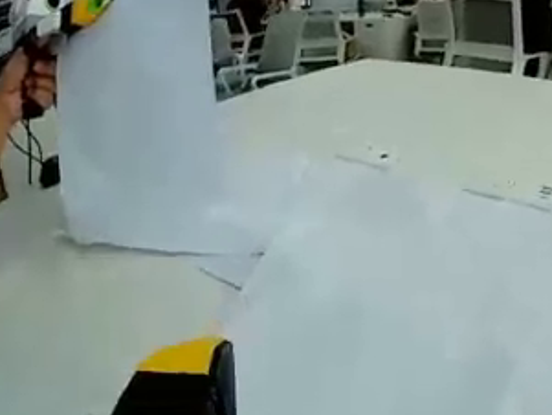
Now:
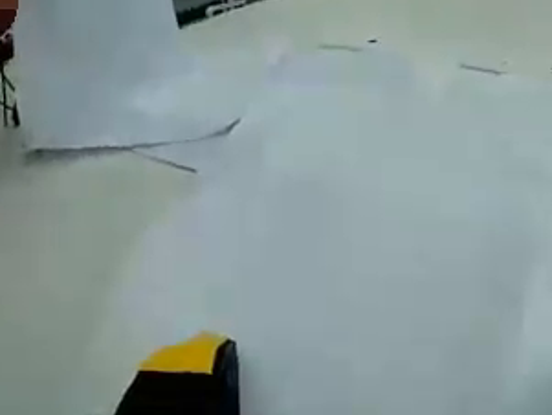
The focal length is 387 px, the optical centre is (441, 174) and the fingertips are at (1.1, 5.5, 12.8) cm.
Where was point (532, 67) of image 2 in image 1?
[524, 181]
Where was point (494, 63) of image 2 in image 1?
[492, 186]
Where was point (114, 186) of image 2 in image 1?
[155, 288]
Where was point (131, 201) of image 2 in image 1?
[171, 306]
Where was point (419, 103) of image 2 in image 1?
[426, 233]
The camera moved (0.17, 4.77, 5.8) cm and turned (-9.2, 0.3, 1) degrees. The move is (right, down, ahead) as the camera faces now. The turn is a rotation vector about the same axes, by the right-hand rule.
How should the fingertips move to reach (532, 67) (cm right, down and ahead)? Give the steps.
In image 1: (524, 181)
Lens distortion: too large to triangulate
Depth by eye ≈ 33.5 cm
Right of the camera ≈ 8.3 cm
Down from the camera ≈ -9.8 cm
Offset = (right, down, depth) − fingertips = (8.3, -9.8, 33.5) − (1.1, 5.5, 12.8) = (7.2, -15.3, 20.7) cm
Between the fingers? no
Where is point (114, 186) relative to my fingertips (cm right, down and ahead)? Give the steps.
In image 1: (155, 288)
Lens distortion: too large to triangulate
Depth by eye ≈ 18.6 cm
Right of the camera ≈ -21.4 cm
Down from the camera ≈ 0.8 cm
Offset = (right, down, depth) − fingertips = (-21.4, 0.8, 18.6) − (1.1, 5.5, 12.8) = (-22.5, -4.7, 5.8) cm
Between the fingers? no
